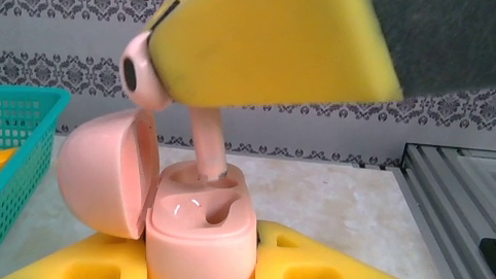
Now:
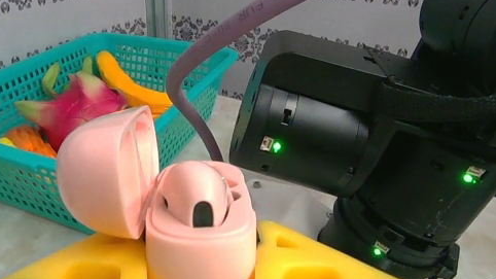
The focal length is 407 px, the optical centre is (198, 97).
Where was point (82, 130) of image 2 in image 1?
moved
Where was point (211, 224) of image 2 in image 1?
moved
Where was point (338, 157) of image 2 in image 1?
hidden
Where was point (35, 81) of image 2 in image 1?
out of view
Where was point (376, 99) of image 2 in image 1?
moved
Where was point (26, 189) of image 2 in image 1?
out of view
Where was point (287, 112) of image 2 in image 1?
hidden
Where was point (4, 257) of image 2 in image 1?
out of view
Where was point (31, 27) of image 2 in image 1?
out of view
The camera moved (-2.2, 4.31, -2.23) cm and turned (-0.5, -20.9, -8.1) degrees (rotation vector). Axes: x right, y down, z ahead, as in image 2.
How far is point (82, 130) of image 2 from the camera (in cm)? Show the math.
Match in image 1: it moved, so can't triangulate
Depth by eye ~ 7.7 cm
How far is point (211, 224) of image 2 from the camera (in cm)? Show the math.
Match in image 1: it moved, so can't triangulate
Depth by eye ~ 6.8 cm
